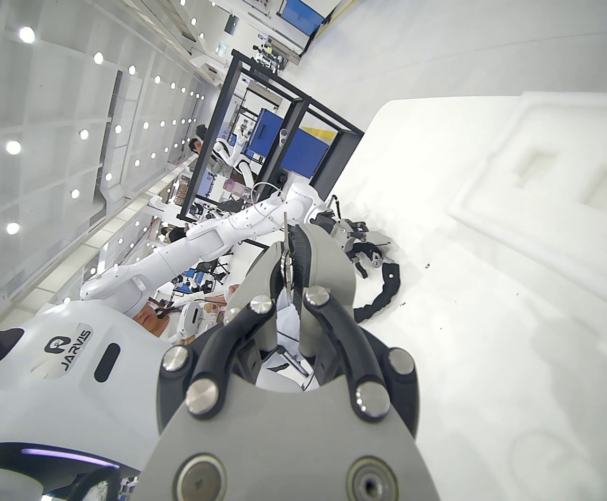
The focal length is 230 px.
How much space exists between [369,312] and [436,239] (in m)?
0.19

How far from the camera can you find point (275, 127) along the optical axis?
2.00 metres

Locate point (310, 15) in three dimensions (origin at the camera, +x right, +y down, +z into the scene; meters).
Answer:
(0.279, -4.220, 4.038)

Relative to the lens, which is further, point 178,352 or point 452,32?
point 452,32

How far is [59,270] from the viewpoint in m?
3.25

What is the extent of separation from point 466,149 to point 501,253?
0.21m

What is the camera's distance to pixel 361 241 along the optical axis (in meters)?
0.51

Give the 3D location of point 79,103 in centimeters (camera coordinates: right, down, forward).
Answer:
(-277.1, -174.2, 268.7)

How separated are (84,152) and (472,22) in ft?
15.01

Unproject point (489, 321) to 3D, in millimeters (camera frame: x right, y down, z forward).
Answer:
(257, 109, 285)

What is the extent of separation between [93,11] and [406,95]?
11.615ft

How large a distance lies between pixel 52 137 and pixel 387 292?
13.081ft

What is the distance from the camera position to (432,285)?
374 mm

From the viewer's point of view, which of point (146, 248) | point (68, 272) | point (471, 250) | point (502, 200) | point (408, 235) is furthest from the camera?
point (146, 248)

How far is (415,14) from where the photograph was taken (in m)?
1.76

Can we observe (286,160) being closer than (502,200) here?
No

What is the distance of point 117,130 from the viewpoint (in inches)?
143.41

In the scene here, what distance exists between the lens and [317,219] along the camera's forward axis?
0.52 meters

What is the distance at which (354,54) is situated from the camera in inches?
105.03

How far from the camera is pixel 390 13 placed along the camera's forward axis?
215.9 cm

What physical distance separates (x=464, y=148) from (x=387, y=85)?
186.0cm

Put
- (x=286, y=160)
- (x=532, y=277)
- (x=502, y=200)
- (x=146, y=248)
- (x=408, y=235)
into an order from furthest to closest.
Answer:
(x=146, y=248), (x=286, y=160), (x=408, y=235), (x=502, y=200), (x=532, y=277)

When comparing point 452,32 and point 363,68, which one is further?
point 363,68
